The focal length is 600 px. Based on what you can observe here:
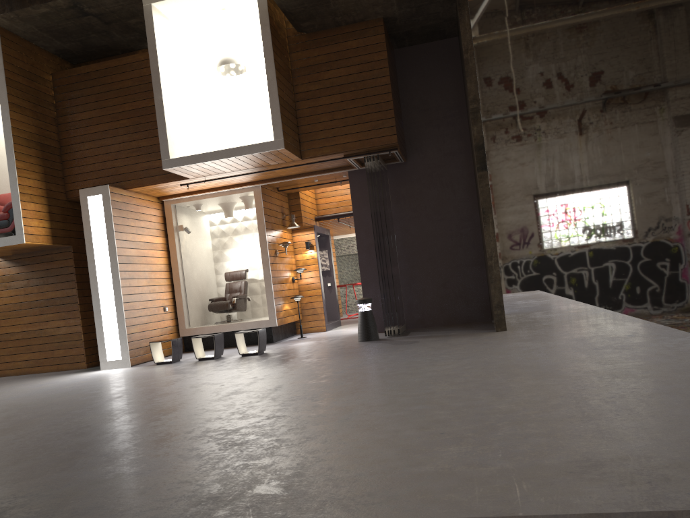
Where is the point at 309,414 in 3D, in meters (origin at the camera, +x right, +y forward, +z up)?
(-0.26, 4.43, -0.93)

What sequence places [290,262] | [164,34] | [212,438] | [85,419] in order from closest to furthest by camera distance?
[212,438]
[85,419]
[164,34]
[290,262]

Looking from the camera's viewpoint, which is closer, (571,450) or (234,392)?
(571,450)

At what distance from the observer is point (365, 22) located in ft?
31.2

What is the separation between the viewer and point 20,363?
36.2ft

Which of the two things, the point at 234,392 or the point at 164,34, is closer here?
the point at 234,392

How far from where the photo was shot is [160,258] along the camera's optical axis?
11.4 metres

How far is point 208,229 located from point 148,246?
2352 mm

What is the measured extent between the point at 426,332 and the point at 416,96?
4.29m

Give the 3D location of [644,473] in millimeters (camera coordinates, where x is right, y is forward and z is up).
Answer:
(1232, 2454, -757)

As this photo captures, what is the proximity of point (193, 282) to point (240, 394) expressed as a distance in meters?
6.91

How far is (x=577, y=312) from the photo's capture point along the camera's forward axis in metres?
10.2

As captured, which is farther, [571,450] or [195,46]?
[195,46]

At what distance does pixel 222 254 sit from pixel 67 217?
3466 millimetres

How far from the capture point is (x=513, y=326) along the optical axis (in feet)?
30.2

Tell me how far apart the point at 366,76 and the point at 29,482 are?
787 centimetres

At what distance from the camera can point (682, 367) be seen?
14.8ft

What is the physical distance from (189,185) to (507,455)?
29.7ft

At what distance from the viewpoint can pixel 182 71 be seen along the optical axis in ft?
33.1

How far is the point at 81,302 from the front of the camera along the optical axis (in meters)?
10.8

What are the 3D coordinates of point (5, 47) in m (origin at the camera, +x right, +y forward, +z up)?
(-5.52, 9.68, 3.91)

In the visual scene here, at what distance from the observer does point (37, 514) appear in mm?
2853

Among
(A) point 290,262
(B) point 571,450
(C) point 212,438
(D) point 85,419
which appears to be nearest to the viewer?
(B) point 571,450
